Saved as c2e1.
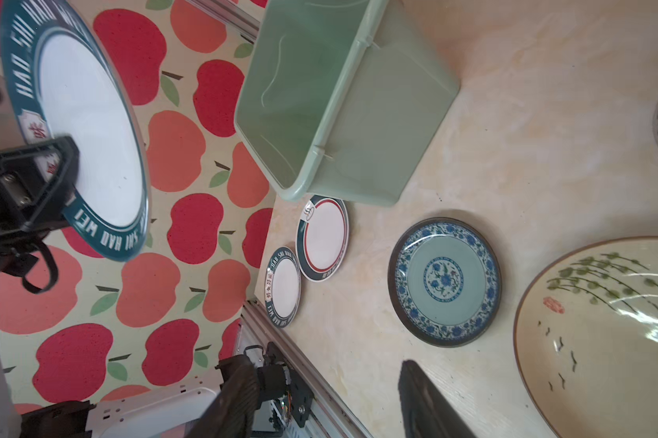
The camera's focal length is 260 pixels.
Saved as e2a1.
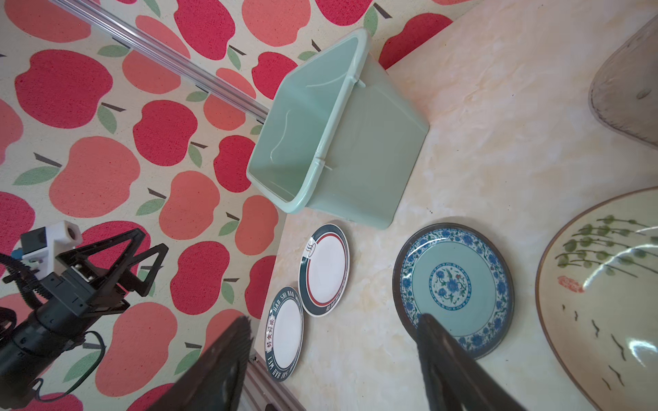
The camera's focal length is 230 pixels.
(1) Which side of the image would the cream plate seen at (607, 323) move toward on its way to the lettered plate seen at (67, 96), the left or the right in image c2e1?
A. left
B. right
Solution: A
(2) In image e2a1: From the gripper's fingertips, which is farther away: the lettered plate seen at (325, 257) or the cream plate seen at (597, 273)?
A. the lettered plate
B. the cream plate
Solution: A
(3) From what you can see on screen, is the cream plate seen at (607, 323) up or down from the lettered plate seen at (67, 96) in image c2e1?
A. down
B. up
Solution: A
